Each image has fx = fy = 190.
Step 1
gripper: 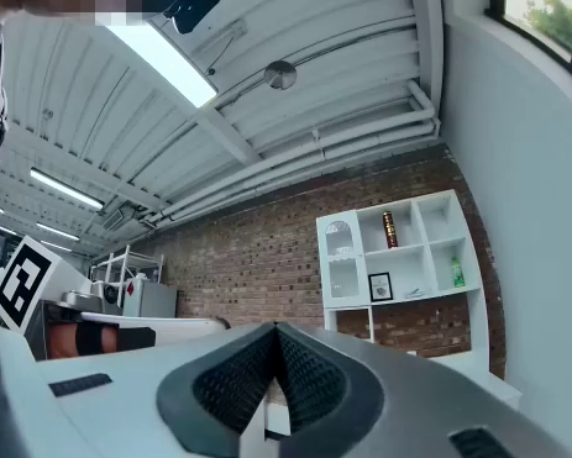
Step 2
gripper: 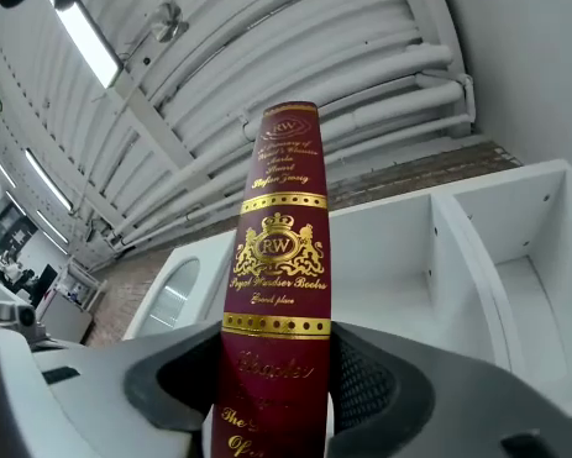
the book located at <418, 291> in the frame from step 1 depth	1.0 metres
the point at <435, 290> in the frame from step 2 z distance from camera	0.3 metres
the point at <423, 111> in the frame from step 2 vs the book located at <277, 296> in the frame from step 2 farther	the point at <423, 111> in the frame from step 2
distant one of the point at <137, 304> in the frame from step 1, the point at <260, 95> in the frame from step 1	the point at <137, 304> in the frame from step 1
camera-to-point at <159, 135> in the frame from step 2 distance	1.2 metres
